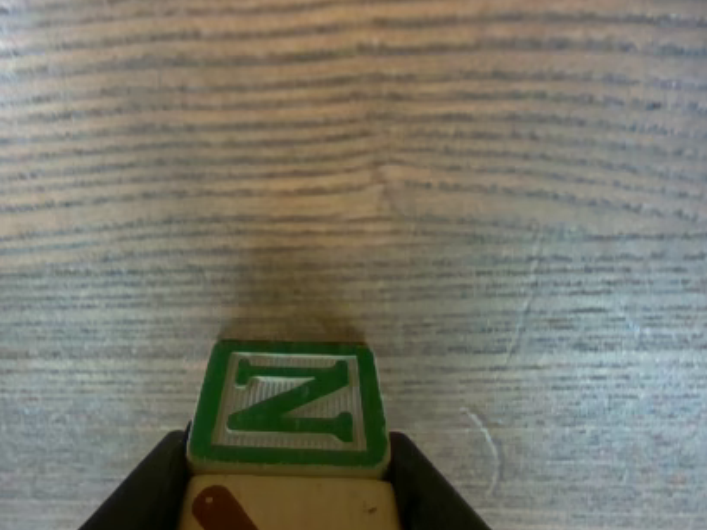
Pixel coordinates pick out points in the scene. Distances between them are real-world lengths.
Query: Tell me the distance between the spot at pixel (242, 57) and the spot at pixel (616, 525).
Result: About 12.7 cm
Query: The spot at pixel (616, 525) or the spot at pixel (242, 57): which one is farther away from the camera?
Result: The spot at pixel (616, 525)
Query: Estimate how far from the lens the spot at pixel (337, 384) is.
Result: About 9.4 cm
